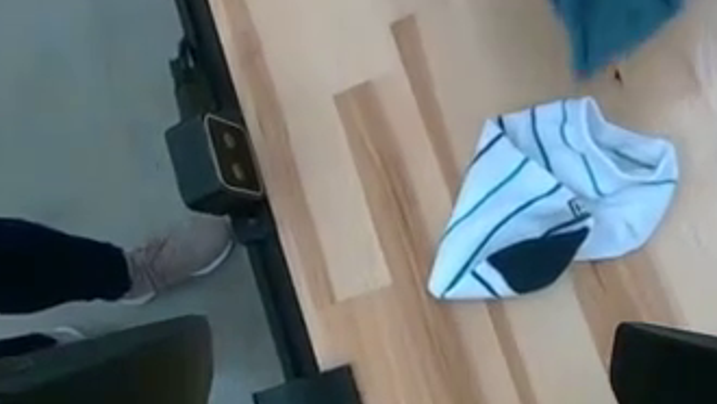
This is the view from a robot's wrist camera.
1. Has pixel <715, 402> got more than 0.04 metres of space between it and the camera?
Yes
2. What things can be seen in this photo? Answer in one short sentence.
A striped white cloth item and part of a blue-green cloth lie on a wooden table, with gripper jaws, a small black device at the table's edge, and a person's legs and shoe also in view.
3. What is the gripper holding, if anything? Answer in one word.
Nothing
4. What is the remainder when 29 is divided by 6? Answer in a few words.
The remainder is 5
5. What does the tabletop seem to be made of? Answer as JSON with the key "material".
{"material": "wood"}
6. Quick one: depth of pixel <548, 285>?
0.344 metres
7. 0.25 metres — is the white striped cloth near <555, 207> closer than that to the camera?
No
